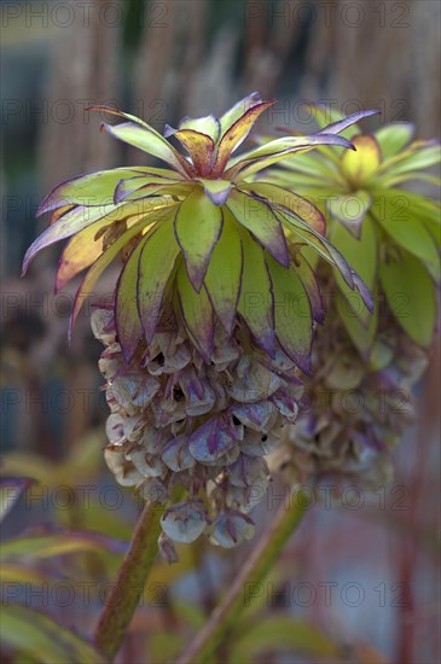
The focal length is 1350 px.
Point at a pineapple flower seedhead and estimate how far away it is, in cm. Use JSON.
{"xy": [198, 310], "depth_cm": 40.5}
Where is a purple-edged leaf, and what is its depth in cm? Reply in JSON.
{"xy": [87, 220], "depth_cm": 40.6}
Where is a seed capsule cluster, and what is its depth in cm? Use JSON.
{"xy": [196, 425], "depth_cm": 42.6}
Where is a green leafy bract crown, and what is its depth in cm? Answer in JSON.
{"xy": [201, 233], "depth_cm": 39.5}
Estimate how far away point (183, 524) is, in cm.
42.8
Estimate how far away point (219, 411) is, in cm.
42.1
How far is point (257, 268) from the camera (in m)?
0.415
